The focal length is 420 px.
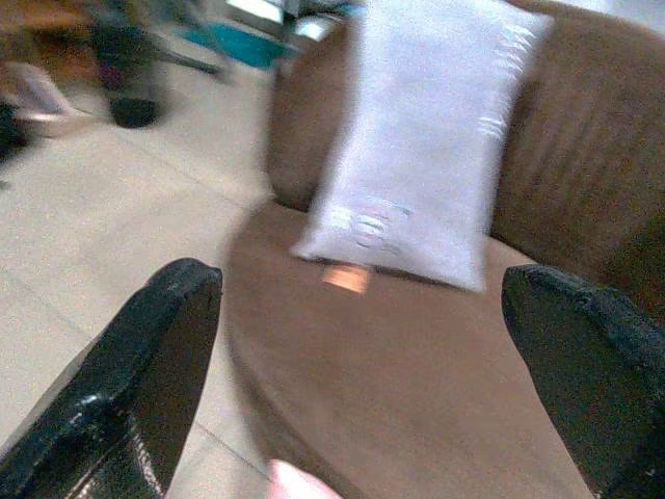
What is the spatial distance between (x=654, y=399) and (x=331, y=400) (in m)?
0.49

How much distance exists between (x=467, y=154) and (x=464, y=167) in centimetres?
1.9

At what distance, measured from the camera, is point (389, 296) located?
2.011 ft

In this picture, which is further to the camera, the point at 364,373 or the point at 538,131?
the point at 538,131

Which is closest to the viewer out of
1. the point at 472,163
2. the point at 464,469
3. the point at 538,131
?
the point at 464,469

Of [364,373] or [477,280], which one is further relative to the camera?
[477,280]

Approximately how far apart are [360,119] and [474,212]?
216 millimetres

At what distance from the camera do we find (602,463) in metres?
0.07

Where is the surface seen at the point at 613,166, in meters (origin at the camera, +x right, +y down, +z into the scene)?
(0.465, -0.125, 0.679)

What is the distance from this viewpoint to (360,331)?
1.863 ft

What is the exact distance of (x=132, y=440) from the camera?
6.2 centimetres

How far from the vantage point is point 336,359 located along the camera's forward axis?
1.774ft

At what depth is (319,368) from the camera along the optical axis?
53.4 cm

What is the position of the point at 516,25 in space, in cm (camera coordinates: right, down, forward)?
(26.7, -30.8, 59.1)

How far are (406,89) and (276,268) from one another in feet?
1.04

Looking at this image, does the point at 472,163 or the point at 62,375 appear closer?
the point at 62,375

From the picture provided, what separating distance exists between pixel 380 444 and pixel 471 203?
0.35m

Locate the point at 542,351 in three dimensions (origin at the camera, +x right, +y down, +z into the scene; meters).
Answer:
(0.047, 0.024, 0.091)

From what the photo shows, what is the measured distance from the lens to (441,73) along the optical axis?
568mm

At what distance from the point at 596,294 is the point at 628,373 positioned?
1.6cm

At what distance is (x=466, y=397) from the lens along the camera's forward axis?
0.53 meters

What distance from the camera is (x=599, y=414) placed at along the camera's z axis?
0.07 m

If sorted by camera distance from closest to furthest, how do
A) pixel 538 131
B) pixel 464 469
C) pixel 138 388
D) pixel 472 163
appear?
1. pixel 138 388
2. pixel 464 469
3. pixel 472 163
4. pixel 538 131
